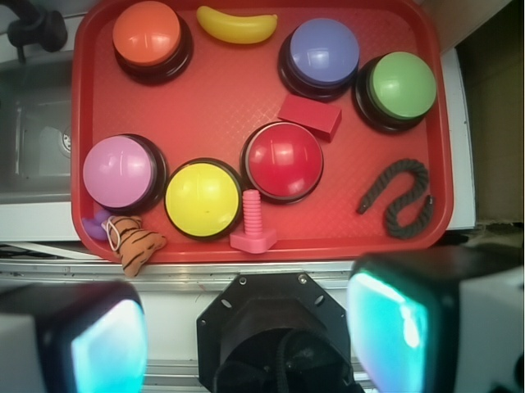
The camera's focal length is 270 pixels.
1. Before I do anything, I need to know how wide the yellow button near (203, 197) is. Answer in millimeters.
Approx. 76 mm.
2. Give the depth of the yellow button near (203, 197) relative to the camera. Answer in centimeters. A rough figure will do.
Approx. 26 cm.
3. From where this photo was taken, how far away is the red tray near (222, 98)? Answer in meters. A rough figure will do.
Approx. 0.29 m.
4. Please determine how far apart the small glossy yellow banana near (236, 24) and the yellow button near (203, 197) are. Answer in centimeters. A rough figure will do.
Approx. 19 cm.
